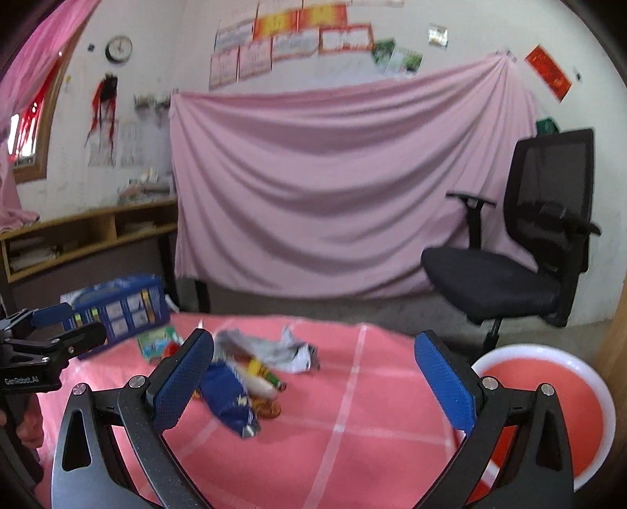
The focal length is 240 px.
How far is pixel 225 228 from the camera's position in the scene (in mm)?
1113

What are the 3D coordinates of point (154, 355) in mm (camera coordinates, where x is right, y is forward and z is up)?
(-201, 245, -122)

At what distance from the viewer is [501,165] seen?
739 millimetres

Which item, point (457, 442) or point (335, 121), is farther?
point (335, 121)

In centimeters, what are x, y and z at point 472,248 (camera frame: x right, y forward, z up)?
(62.8, 78.7, 4.9)

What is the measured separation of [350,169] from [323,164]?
0.116 meters

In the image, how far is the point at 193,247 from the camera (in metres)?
1.140

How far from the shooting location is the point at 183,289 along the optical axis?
4.650ft

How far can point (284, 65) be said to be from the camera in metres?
0.924

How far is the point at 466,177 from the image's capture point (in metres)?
0.828

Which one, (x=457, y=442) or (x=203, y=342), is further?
(x=457, y=442)

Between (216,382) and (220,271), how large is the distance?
103.9cm

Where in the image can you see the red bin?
(583, 412)

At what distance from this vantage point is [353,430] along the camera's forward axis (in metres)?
0.168

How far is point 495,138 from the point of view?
0.723m

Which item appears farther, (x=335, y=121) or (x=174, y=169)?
(x=174, y=169)

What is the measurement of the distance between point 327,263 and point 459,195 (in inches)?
24.35

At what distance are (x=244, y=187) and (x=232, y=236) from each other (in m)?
0.241
